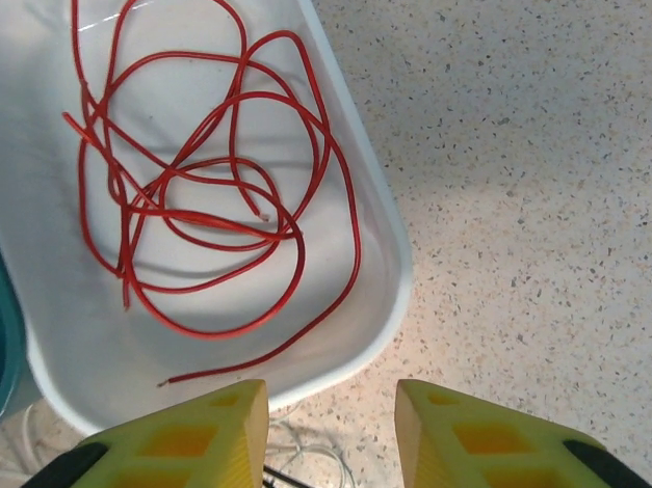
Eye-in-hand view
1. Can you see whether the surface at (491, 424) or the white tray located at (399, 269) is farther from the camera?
the white tray located at (399, 269)
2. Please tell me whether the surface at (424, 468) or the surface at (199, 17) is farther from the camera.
the surface at (199, 17)
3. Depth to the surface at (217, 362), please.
0.224 m
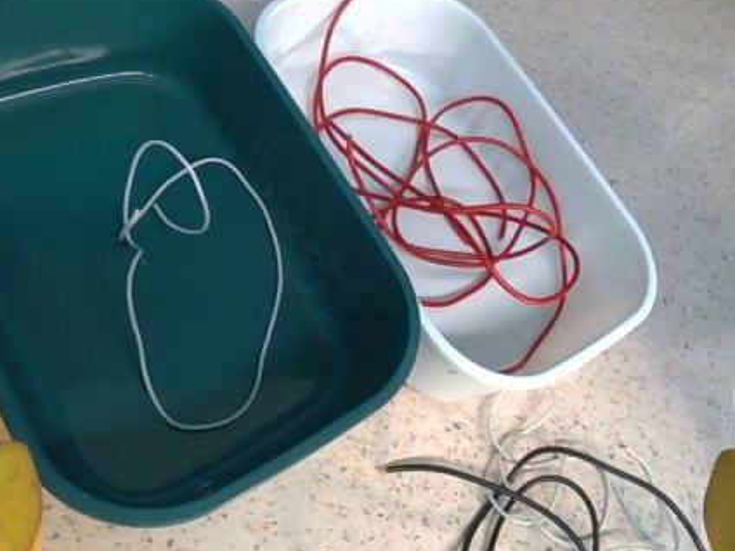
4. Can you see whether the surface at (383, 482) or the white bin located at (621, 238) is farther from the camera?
the white bin located at (621, 238)
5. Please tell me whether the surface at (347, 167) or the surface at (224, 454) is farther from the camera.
the surface at (347, 167)
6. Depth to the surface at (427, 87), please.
0.450 m
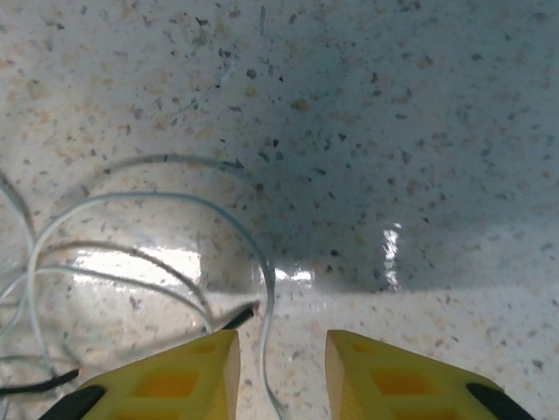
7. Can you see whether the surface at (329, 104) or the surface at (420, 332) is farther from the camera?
the surface at (420, 332)
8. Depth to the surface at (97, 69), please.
0.086 m
